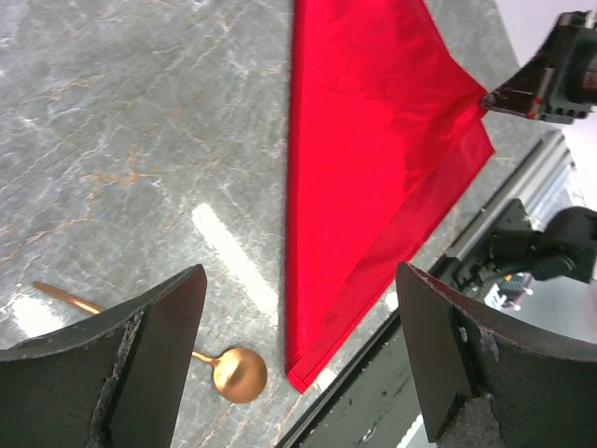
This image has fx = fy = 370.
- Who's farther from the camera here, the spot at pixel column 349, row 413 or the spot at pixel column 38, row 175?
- The spot at pixel column 349, row 413
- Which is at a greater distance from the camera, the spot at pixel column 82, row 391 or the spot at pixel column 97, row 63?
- The spot at pixel column 97, row 63
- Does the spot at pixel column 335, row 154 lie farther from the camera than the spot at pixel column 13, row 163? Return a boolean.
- True
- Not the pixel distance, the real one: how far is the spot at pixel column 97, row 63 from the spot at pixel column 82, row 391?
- Approx. 31.6 centimetres
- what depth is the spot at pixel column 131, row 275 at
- Approx. 31.1 centimetres
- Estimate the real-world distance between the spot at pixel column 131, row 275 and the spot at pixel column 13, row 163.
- Approx. 12.1 centimetres
